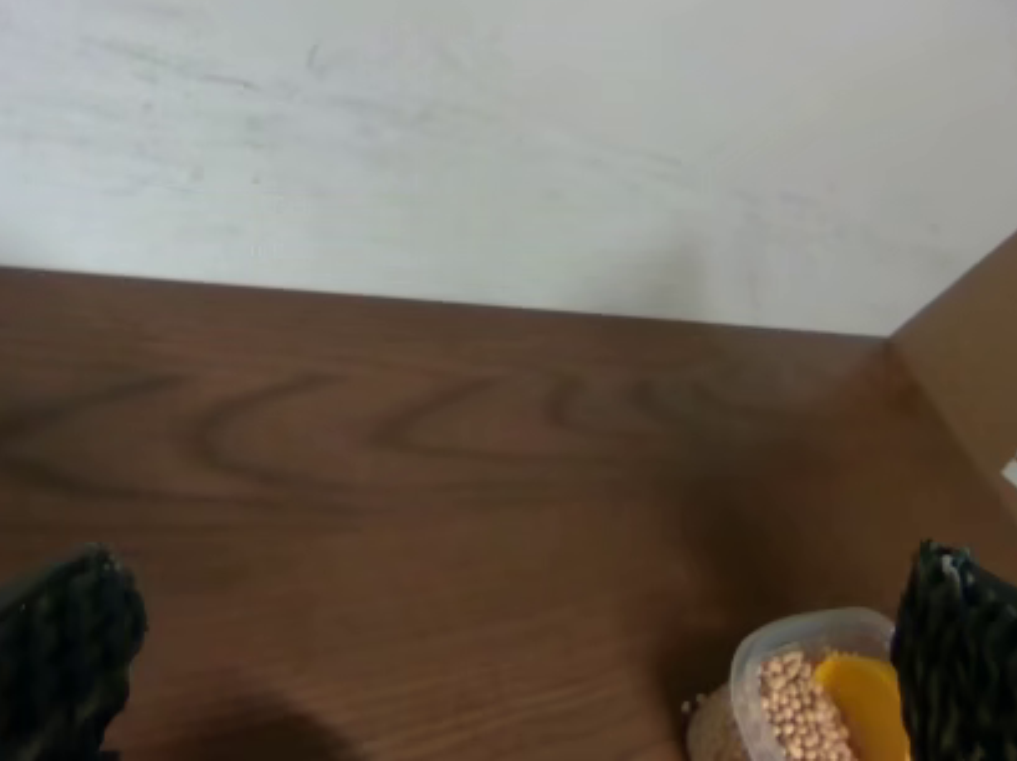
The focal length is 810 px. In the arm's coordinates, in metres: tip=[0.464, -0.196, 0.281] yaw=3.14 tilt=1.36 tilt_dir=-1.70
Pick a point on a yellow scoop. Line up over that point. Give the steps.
Yellow scoop: at (856, 677)
Spot straight below the gripper: below the picture
Error right in the picture ≈ 0.344 m
Error up in the picture ≈ 0.162 m
Picture right, in the arm's axes = (cos(yaw), sin(yaw)) = (cos(3.14), sin(3.14)) = (-1.000, 0.002)
Picture up, in the arm's axes = (-sin(yaw), cos(yaw)) = (-0.002, -1.000)
Move = error right · picture right + error up · picture up = 0.344 · (-1.000, 0.002) + 0.162 · (-0.002, -1.000) = (-0.344, -0.161) m
Goal = tip + move = (0.464, -0.196) + (-0.344, -0.161) = (0.120, -0.357) m
Distance to move = √((-0.344)² + (-0.161)²) = 0.380 m
Lined up before moving (within 0.02 m)? 0.380 ≥ 0.02, so no
